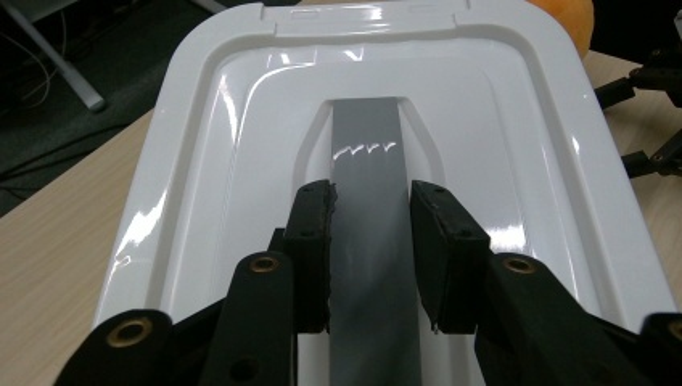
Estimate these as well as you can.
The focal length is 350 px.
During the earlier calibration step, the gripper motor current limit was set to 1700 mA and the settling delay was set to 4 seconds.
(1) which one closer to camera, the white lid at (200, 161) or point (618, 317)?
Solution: point (618, 317)
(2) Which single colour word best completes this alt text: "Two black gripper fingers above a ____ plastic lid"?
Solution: White
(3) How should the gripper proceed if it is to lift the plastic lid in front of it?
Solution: It should close its fingers evenly on the central strip and lift slowly, checking that the lid is free to move.
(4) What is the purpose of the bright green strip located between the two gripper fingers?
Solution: The strip between the gripper fingers is grey, not green.
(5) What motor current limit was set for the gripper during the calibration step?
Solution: 1700 mA
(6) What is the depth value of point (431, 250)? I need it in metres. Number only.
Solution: 0.086
